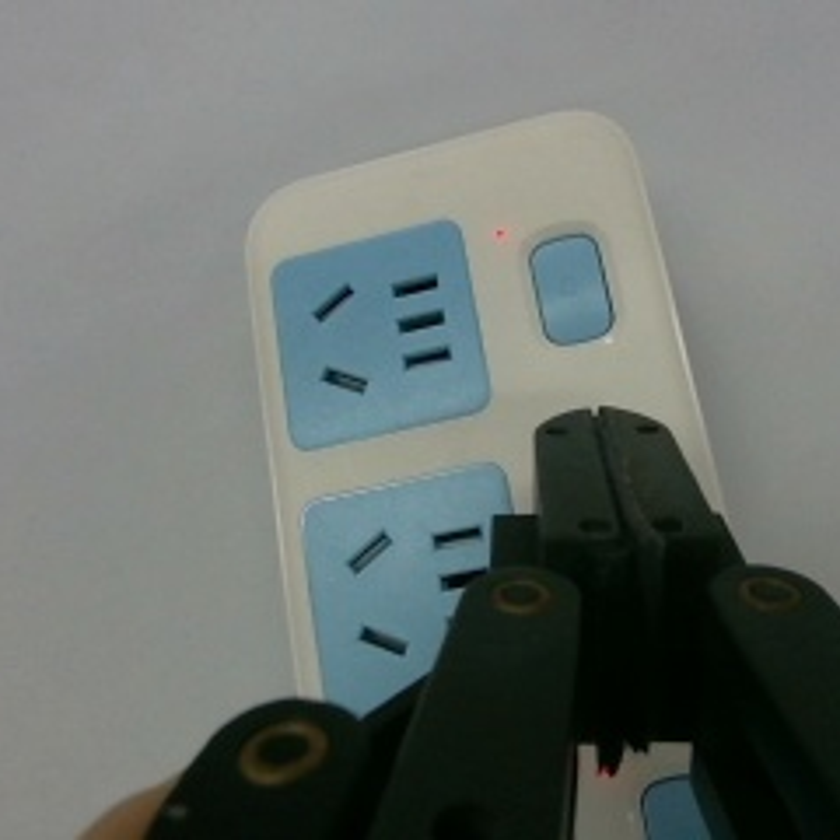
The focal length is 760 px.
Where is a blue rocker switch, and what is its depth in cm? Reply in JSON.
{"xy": [572, 285], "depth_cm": 12.4}
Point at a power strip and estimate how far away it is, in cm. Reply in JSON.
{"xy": [470, 351], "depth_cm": 12.4}
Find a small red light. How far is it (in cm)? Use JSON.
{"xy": [498, 232], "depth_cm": 12.8}
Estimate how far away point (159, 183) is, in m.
0.17
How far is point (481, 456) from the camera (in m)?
0.12
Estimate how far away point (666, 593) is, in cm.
7.5
